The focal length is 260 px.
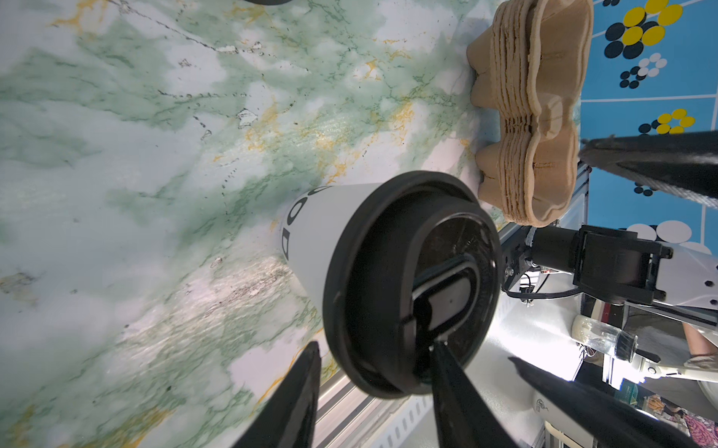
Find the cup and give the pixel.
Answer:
[320,233]

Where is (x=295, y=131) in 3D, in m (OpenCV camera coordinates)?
(-0.043, -0.060, 0.176)

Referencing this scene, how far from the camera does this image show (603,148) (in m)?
0.099

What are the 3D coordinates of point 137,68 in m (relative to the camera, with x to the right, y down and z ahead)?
(-0.109, -0.072, 0.129)

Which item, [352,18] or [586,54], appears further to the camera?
[586,54]

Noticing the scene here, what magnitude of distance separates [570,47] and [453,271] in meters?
0.290

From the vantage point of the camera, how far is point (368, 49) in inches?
7.71

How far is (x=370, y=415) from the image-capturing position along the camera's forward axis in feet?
0.858

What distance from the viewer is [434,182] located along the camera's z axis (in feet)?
0.333

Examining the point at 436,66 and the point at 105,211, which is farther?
the point at 436,66

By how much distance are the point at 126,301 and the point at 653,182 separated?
0.865ft

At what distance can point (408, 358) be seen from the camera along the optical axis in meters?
0.082

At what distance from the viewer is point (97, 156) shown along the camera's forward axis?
127 millimetres

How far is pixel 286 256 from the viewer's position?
0.168m

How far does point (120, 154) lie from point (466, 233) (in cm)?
16.7

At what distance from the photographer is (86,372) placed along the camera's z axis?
140 millimetres

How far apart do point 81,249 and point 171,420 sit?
0.105m

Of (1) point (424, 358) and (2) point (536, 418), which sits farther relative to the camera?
(2) point (536, 418)
